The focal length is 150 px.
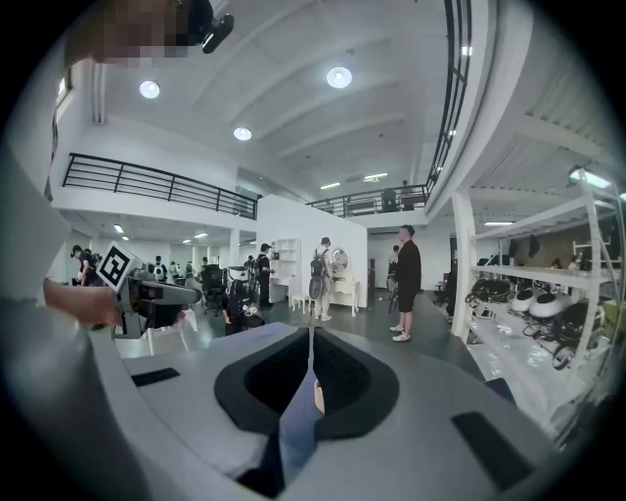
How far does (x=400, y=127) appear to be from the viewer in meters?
3.82

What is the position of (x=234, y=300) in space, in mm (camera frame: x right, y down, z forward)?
(-1258, 764, 2151)

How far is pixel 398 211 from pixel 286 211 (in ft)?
11.87

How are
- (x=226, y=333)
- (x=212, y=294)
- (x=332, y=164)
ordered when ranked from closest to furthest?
(x=226, y=333) → (x=212, y=294) → (x=332, y=164)

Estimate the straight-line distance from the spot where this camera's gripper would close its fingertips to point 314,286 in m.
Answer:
2.95

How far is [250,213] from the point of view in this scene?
537.2cm

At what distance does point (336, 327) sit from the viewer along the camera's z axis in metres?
2.64

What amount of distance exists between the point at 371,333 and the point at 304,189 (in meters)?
7.28

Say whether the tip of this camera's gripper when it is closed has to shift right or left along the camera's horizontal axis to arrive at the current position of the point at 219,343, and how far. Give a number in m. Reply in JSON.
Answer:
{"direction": "left", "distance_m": 0.553}

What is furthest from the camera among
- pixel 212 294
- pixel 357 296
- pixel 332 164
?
pixel 332 164

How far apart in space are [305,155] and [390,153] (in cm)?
374.7

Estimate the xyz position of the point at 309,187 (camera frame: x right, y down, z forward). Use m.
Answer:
(-0.171, -3.698, 7.855)

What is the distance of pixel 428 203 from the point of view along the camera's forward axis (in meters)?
3.18

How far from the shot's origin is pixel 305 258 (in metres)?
4.10

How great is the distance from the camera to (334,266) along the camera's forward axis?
374.2 cm

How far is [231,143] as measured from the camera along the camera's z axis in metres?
4.38

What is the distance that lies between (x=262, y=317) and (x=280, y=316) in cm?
39.2

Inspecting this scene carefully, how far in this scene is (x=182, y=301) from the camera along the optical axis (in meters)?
0.21

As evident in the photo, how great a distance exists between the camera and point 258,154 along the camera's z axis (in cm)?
536.0

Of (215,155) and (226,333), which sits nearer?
(226,333)

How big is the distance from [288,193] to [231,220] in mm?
3776

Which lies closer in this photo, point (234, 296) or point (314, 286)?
point (234, 296)

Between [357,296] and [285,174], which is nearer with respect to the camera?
[357,296]

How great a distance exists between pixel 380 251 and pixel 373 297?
1880mm

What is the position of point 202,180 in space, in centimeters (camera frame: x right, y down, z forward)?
(-347.7, -231.2, 377.0)

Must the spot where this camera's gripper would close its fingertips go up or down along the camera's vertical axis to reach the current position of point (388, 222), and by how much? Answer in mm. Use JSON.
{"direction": "up", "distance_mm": 1051}

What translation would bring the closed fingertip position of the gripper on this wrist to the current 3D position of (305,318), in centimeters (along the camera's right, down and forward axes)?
(-14.4, 136.3, 294.3)
